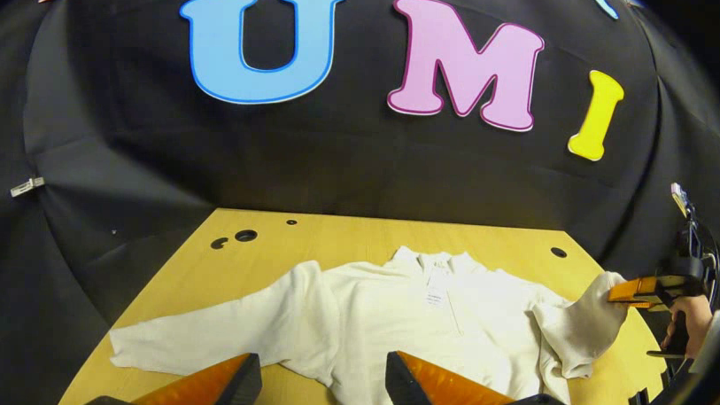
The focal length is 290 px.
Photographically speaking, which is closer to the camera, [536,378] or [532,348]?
[536,378]

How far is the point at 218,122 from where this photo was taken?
552mm

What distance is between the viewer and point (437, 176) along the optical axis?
25.63 inches

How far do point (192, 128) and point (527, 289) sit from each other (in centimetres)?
83.2

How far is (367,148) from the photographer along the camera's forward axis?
0.609 meters

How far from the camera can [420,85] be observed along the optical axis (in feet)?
1.686

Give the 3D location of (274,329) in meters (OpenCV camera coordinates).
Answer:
(-0.122, 0.210, 0.362)

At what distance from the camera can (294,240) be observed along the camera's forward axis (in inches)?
25.33

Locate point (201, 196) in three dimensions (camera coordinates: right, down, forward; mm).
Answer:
(-426, -27, 682)

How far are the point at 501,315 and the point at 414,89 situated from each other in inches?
19.73

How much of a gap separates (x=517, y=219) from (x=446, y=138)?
0.358 meters

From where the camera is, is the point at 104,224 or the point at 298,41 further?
the point at 104,224

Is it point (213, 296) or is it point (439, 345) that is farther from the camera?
point (213, 296)

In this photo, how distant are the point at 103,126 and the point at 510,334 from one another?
1.033 m

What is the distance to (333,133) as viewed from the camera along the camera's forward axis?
586mm

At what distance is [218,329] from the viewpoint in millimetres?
364

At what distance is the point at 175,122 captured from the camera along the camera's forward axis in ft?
1.759

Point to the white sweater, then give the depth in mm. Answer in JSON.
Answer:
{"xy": [412, 331], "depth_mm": 390}
